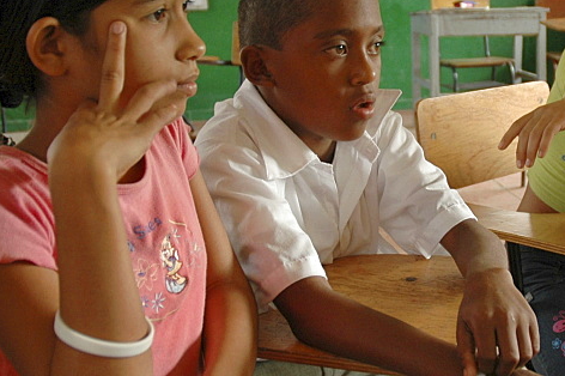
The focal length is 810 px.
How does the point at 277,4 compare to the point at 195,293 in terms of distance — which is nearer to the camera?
the point at 195,293

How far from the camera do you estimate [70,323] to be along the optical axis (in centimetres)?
77

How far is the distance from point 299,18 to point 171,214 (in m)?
0.42

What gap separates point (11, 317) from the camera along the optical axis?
0.81m

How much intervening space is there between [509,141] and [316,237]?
1.16ft

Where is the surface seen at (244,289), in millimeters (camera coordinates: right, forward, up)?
(-49, 1117, -136)

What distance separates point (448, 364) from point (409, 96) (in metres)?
5.96

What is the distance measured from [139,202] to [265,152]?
1.06 ft

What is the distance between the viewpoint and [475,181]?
1.85m

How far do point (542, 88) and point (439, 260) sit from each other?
2.91 ft

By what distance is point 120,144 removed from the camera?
80 centimetres

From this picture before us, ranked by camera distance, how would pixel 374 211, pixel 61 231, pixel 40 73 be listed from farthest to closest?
pixel 374 211, pixel 40 73, pixel 61 231

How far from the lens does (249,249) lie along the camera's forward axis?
117 centimetres

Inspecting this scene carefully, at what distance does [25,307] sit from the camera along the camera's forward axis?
81cm

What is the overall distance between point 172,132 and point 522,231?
581 millimetres

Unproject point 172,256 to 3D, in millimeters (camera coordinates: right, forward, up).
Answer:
(-131, 1020, -84)

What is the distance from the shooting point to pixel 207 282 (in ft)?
3.68

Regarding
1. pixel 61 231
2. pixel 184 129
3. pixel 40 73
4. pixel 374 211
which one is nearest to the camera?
pixel 61 231

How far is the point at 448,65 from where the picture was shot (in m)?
5.96

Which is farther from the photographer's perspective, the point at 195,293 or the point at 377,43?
the point at 377,43

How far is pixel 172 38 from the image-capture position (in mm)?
921

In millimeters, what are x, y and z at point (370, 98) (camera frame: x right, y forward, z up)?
(139, 1271, 140)

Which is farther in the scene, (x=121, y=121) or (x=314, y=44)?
(x=314, y=44)
